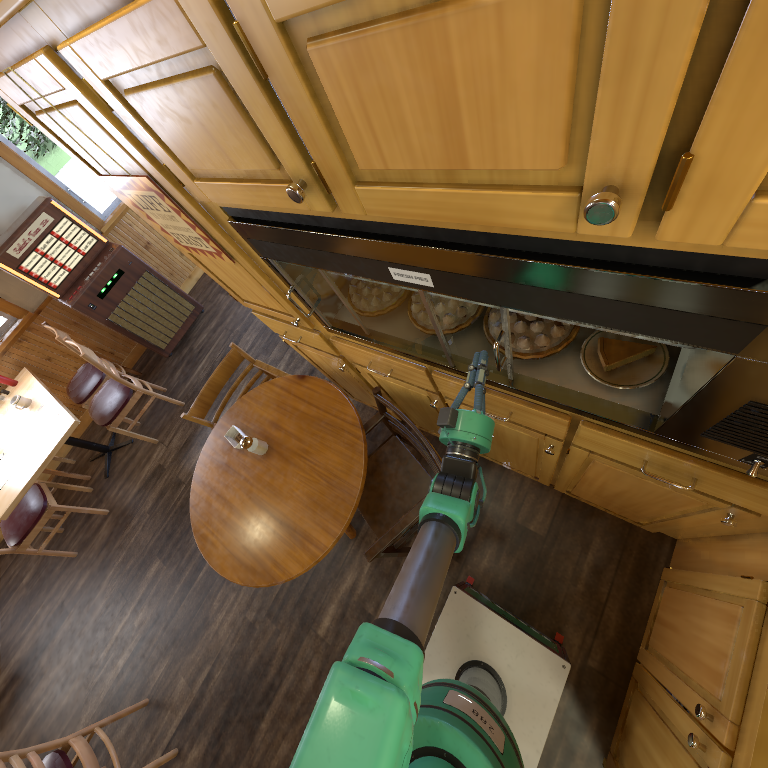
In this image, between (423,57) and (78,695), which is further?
(78,695)

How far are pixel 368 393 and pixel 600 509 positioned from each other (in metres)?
1.257

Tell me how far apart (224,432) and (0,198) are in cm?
281.7

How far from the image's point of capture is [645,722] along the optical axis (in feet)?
3.618

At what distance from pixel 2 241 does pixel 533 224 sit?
149.21 inches

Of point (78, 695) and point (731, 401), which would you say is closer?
point (731, 401)

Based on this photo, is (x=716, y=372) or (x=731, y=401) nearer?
(x=716, y=372)

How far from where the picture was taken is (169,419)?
3112 mm

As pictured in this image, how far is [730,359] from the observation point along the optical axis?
0.439 metres

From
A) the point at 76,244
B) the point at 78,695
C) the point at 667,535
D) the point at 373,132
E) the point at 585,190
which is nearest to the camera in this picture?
the point at 585,190

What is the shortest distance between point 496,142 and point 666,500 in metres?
1.172

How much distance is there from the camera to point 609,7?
226 mm

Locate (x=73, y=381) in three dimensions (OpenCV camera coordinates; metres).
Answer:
(-2.807, -0.023, 3.058)

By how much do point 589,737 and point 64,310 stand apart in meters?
4.648

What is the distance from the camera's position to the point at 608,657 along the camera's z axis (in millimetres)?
1447

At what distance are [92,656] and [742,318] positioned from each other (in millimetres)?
3712

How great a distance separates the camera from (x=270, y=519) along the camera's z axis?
4.821 ft

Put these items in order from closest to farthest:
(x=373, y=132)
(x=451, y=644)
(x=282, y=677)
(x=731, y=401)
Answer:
1. (x=373, y=132)
2. (x=731, y=401)
3. (x=451, y=644)
4. (x=282, y=677)

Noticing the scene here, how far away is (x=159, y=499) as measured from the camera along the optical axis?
2747 millimetres

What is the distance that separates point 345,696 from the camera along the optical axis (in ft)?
1.014

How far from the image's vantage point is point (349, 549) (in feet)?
6.664

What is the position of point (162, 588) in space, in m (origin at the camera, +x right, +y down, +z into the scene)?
(-1.563, 1.443, 2.387)

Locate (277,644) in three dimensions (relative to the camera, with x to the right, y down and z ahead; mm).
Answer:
(-615, 1504, 1953)
